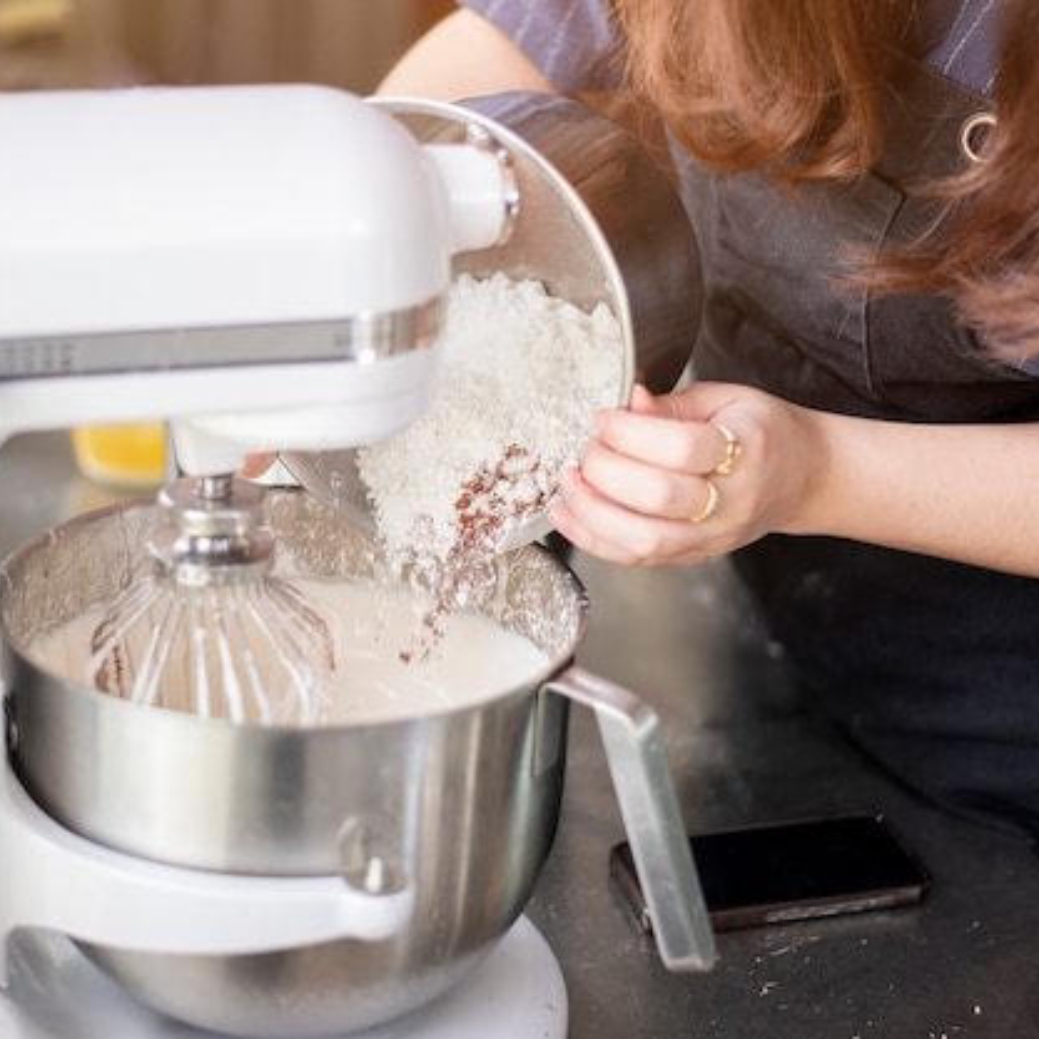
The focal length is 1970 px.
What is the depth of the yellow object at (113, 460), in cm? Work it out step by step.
Edges: (73, 454), (167, 454)
True span across the line of sight ~ 7.0 cm
Span in the image = 167 - 73 = 94 px
Depth = focal length * true span / span in the image = 1970 * 7.0 / 94 = 146.7 cm
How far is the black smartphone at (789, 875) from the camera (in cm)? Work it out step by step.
Edges: (619, 893), (914, 857)
True span across the line of sight ~ 16.2 cm
Span in the image = sqrt((914 - 619)**2 + (893 - 857)**2) = 297 px
Depth = focal length * true span / span in the image = 1970 * 16.2 / 297 = 107.5 cm
